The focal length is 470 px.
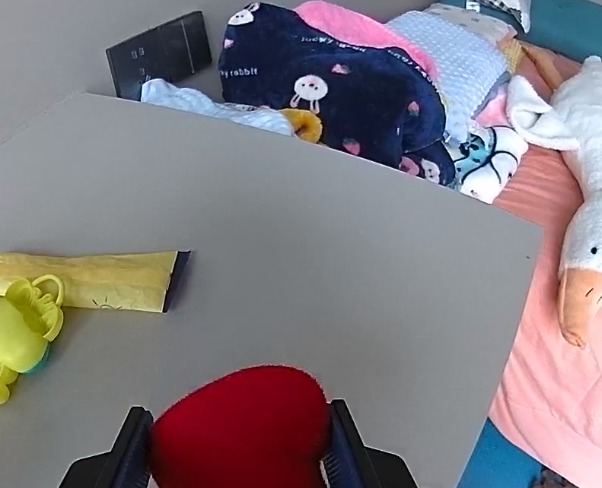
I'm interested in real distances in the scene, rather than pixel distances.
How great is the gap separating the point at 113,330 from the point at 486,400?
20.2 centimetres

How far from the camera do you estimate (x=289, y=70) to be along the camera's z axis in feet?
1.822

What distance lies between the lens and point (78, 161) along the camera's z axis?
375 millimetres

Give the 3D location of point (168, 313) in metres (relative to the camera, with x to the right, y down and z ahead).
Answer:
(-0.073, 0.038, 0.249)

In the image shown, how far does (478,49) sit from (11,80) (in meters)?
0.895

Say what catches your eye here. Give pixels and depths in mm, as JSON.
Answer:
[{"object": "red heart", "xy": [245, 459], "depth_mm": 96}]

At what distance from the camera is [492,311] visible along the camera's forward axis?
0.829 ft

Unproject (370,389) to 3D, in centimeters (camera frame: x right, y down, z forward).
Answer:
(3.5, 6.9, 21.7)

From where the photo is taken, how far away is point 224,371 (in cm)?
22.3

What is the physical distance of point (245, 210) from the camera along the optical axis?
0.315 m

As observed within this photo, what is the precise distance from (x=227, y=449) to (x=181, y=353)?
14.1 centimetres

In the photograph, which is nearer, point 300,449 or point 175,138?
point 300,449

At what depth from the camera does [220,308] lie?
0.252m

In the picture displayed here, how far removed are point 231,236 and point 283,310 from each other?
0.225ft

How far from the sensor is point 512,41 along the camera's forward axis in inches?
51.56

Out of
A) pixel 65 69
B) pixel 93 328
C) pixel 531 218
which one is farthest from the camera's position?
pixel 531 218

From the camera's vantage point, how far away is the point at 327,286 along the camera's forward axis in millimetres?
265

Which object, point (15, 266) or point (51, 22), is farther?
point (51, 22)
